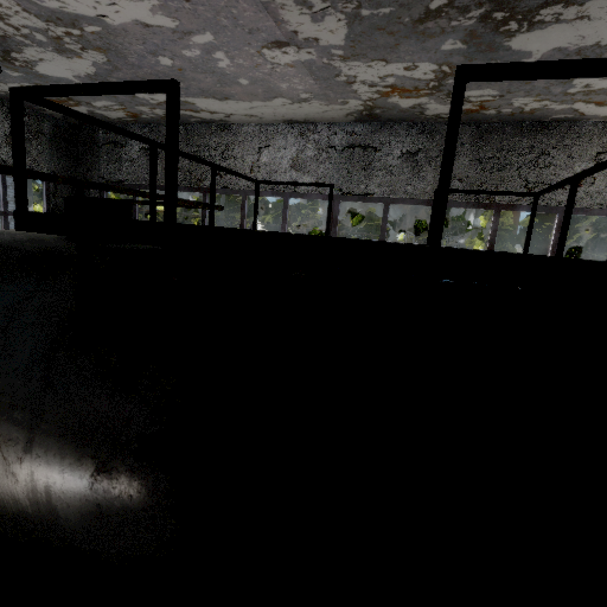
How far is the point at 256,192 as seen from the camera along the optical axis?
225 inches

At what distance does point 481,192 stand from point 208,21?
458 centimetres

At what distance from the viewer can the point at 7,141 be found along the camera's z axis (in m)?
10.5

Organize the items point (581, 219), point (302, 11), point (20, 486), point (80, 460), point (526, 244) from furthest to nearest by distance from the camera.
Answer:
point (581, 219)
point (302, 11)
point (526, 244)
point (20, 486)
point (80, 460)

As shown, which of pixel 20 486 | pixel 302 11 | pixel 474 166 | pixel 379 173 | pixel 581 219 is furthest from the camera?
pixel 581 219

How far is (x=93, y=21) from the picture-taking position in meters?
5.75

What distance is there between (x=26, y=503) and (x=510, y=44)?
25.5ft

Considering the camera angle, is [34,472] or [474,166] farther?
[474,166]

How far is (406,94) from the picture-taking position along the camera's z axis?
7.68 meters

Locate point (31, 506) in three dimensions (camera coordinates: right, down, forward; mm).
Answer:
(-2081, 1548, 2821)

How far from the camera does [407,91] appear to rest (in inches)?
298

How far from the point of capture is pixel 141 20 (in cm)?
562

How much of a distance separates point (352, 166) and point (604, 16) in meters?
5.74

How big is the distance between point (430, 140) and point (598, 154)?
348 cm

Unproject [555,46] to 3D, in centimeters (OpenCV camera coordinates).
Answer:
(357, -365, 553)

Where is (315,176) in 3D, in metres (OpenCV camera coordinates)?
(0.32, -3.47, 10.31)

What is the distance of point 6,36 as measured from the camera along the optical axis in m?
6.44

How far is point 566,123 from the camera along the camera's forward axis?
853 cm

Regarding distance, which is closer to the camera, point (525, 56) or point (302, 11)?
point (302, 11)

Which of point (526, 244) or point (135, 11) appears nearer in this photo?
point (526, 244)

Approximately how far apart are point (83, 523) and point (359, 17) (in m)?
6.39

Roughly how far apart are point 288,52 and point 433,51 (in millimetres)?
2282

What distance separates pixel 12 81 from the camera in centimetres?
869
